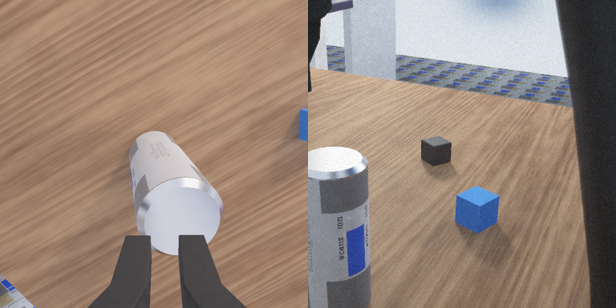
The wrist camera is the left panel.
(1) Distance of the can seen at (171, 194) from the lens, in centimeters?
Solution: 14.0
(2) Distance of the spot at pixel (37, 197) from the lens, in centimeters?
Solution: 27.1
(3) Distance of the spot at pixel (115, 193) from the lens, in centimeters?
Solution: 28.1
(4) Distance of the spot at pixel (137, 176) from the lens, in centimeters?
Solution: 18.0
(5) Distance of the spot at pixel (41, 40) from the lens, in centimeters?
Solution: 22.8
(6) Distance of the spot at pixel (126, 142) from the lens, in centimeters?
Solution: 26.6
